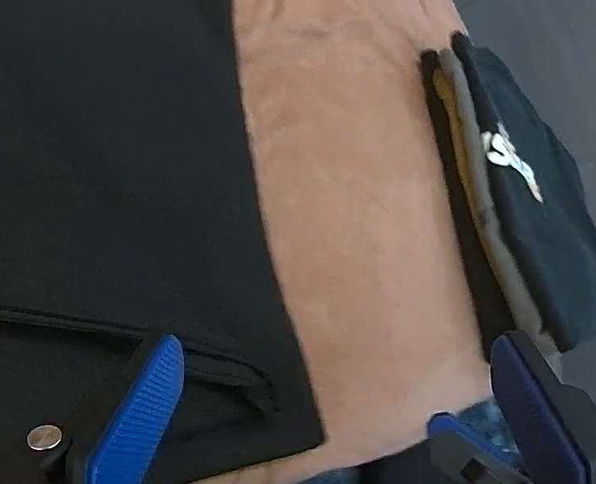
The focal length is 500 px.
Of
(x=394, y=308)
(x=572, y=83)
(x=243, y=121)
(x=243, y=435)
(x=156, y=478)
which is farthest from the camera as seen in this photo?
(x=572, y=83)

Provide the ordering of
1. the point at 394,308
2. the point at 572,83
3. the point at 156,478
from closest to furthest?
1. the point at 156,478
2. the point at 394,308
3. the point at 572,83

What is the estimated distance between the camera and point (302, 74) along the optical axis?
0.381 meters

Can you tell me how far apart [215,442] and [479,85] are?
0.409 meters

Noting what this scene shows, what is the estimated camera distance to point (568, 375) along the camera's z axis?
128.3 centimetres

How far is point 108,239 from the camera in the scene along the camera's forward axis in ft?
0.736

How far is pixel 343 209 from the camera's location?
0.368 m

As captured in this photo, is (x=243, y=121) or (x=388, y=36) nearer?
(x=243, y=121)

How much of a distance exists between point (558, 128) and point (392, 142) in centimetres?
110.3

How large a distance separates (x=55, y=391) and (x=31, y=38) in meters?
0.185

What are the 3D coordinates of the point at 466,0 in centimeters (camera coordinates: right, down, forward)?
(56.0, -80.6, 146.0)

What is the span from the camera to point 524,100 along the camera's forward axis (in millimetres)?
552

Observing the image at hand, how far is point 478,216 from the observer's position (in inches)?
17.53

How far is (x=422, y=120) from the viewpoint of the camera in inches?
19.38

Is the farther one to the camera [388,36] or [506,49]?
[506,49]

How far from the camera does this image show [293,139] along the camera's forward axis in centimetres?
35.4

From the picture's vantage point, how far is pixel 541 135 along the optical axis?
54.9 centimetres

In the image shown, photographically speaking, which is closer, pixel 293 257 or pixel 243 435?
pixel 243 435

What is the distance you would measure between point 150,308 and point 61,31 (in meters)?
0.165

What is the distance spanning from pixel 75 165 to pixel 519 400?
0.217 m

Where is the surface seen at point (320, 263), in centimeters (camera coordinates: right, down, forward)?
(1.5, 1.4, 33.8)

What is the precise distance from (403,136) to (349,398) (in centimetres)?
25.3

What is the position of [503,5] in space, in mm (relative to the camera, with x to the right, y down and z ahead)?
(655, -756, 1372)
